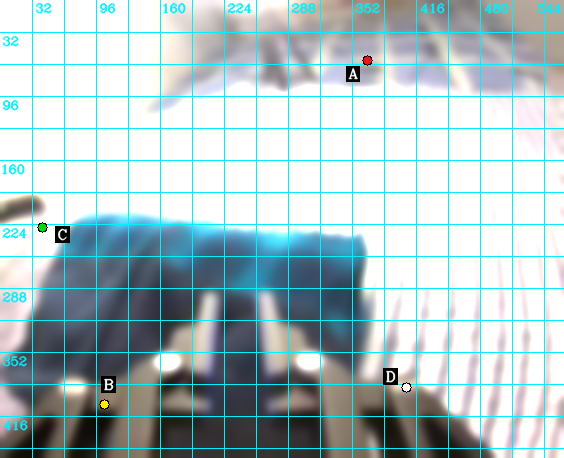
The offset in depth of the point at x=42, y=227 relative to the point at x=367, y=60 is -90 millimetres.
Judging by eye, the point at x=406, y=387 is 68 millimetres from the camera.
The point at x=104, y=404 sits 59 millimetres from the camera.
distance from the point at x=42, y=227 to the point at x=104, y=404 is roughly 554 millimetres
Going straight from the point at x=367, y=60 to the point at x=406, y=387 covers 614 millimetres.
